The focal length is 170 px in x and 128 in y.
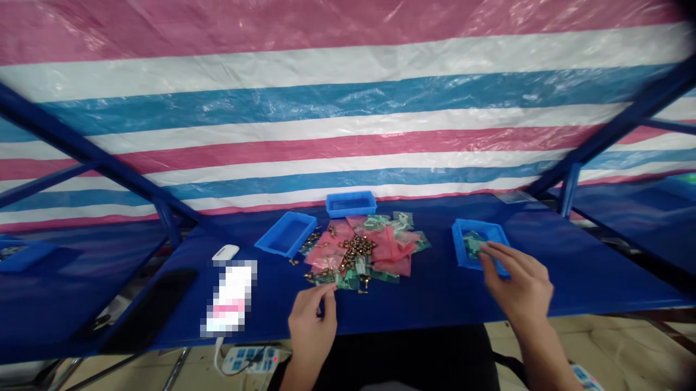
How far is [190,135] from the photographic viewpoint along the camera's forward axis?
1.275 feet

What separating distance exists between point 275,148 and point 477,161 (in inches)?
21.44

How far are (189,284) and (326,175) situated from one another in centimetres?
46.9

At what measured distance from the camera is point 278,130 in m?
0.390

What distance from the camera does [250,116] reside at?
36.3 cm

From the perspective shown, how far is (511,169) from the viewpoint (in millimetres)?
509

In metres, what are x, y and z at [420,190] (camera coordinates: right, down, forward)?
(0.244, -0.026, 0.572)

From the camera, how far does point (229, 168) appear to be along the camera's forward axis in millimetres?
467

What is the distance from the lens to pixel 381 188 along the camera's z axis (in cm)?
57.0

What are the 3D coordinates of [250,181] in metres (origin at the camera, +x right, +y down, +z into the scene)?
(-0.283, -0.058, 0.501)

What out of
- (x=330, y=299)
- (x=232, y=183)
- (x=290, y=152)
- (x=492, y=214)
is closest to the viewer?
(x=330, y=299)

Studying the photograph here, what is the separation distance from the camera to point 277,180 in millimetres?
503

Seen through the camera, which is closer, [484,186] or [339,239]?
[339,239]

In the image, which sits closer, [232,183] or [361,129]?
[361,129]

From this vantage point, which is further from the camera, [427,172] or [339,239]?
[427,172]

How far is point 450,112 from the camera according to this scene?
38.9 centimetres

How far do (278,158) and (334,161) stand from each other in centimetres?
15.1

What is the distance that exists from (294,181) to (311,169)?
0.071 m

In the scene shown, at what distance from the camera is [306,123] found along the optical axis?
0.380 meters

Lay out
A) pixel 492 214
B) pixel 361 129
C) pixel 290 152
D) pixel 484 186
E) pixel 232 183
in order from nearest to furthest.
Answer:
pixel 361 129, pixel 290 152, pixel 232 183, pixel 484 186, pixel 492 214

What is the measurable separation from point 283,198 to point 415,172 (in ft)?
1.405

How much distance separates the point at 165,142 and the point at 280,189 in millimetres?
287

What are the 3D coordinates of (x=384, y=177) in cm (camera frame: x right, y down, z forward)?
(11.6, -8.0, 53.5)
